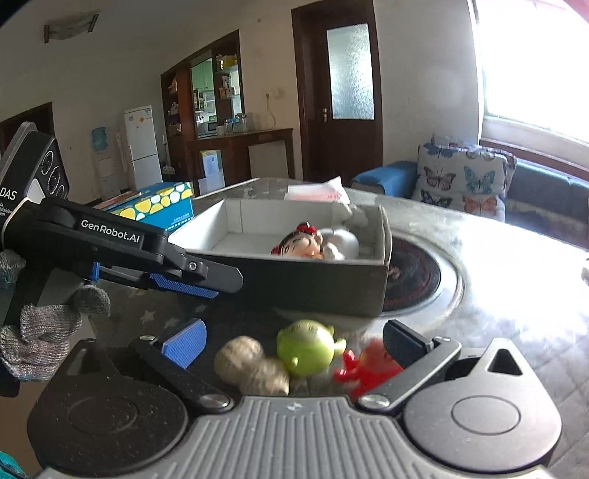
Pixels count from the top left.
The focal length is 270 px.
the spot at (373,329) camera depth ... 284 millimetres.
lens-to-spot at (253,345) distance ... 226 millimetres.
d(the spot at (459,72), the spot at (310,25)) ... 1562 millimetres.
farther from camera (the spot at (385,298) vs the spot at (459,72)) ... The spot at (459,72).
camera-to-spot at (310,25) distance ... 2023 millimetres.
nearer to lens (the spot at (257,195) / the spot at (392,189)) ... The spot at (257,195).
